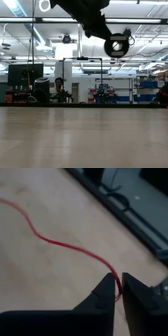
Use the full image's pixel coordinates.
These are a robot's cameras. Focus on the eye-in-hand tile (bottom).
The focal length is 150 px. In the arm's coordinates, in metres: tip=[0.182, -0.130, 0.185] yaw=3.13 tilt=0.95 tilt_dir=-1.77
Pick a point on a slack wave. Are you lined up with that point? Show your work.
Slack wave: pixel (52, 241)
Spot straight below the gripper: (82, 320)
Gap right in the image: about -0.075 m
Gap up in the image: about 0.150 m
Image right, in the arm's axes = (cos(yaw), sin(yaw)) = (cos(3.13), sin(3.13)) = (-1.000, 0.012)
Image up, in the arm's axes = (-sin(yaw), cos(yaw)) = (-0.012, -1.000)
Move = gap right * image right + gap up * image up = -0.075 * (-1.000, 0.012) + 0.150 * (-0.012, -1.000) = (0.073, -0.151) m
Target = tip + move = (0.182, -0.130) + (0.073, -0.151) = (0.255, -0.281) m
Length of the move = sqrt(0.073^2 + (-0.151)^2) = 0.168 m
Lined up (within 0.02 m)? 0.168 >= 0.02, so no
